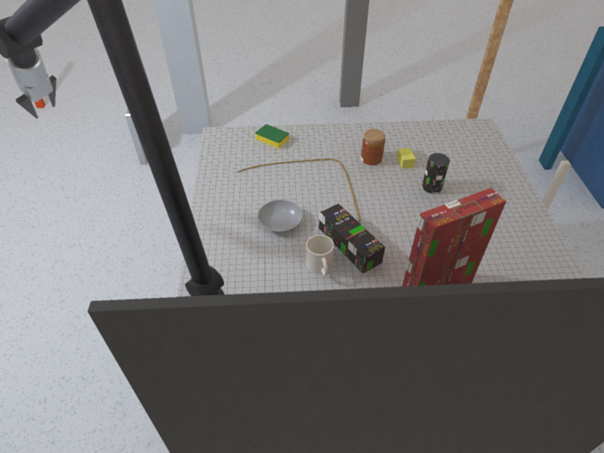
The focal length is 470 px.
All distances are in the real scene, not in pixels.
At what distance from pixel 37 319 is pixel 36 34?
1.646 metres

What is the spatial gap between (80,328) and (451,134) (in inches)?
69.62

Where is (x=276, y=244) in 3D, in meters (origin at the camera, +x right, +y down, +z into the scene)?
(-0.074, 0.054, 1.380)

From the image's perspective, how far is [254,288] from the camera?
4.175 ft

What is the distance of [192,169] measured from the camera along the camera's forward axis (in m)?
2.868

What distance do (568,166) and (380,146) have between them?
3.524 ft

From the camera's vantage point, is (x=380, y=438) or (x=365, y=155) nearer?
(x=380, y=438)

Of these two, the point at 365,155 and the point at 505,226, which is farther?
the point at 365,155

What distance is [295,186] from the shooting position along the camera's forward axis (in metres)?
1.561

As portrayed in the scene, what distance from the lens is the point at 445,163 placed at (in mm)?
1449

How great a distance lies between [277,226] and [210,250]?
212 millimetres

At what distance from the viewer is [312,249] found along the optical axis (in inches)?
52.56

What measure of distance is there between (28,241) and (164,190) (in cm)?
190.6

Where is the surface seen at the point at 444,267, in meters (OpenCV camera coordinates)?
(0.343, 0.099, 1.137)

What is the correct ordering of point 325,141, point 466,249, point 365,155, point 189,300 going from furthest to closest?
1. point 325,141
2. point 365,155
3. point 466,249
4. point 189,300

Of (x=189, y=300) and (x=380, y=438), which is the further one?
(x=380, y=438)

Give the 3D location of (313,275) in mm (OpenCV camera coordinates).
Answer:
(32, 136, 1301)

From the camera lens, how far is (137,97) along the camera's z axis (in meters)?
0.814

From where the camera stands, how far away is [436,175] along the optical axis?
1.473 meters

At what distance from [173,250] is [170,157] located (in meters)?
1.579

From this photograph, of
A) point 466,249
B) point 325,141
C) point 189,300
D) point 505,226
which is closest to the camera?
point 189,300

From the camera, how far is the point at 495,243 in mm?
1383

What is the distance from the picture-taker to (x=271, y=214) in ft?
4.793
